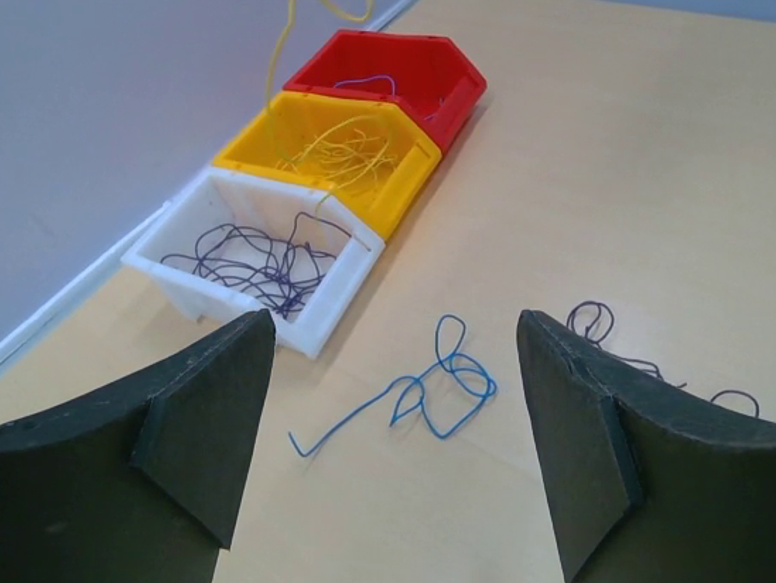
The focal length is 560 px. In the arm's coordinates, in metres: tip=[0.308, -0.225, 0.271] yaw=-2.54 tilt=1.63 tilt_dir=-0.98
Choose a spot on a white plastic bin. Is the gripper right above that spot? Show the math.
White plastic bin: pixel (221, 195)
Where the gripper would land: (490, 565)
Error right in the image ~ -0.218 m
Error up in the image ~ 0.308 m
Image right, in the arm's axes = (cos(yaw), sin(yaw)) = (cos(-2.54), sin(-2.54)) = (-0.824, -0.566)
Image up, in the arm's axes = (-sin(yaw), cos(yaw)) = (0.566, -0.824)
Move = error right * image right + error up * image up = -0.218 * (-0.824, -0.566) + 0.308 * (0.566, -0.824) = (0.354, -0.130) m
New position = tip + move = (0.308, -0.225) + (0.354, -0.130) = (0.662, -0.355) m
Length of the move = sqrt(0.354**2 + (-0.130)**2) = 0.377 m
Lined up (within 0.02 m)? 0.377 >= 0.02, so no
